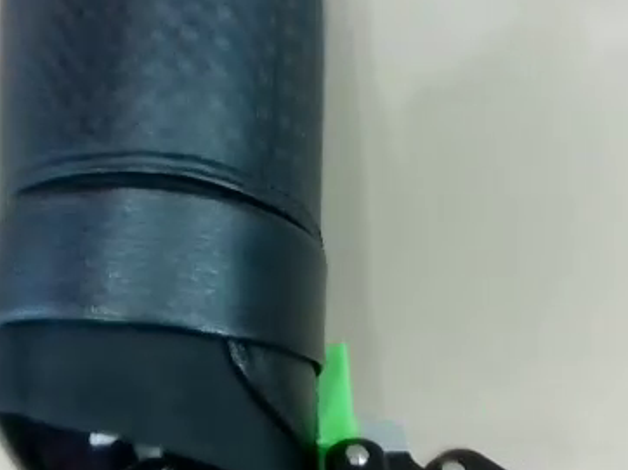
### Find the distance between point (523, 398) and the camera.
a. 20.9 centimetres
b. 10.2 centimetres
a

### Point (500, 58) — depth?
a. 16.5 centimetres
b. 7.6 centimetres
a

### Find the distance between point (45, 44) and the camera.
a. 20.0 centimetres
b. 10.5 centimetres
b

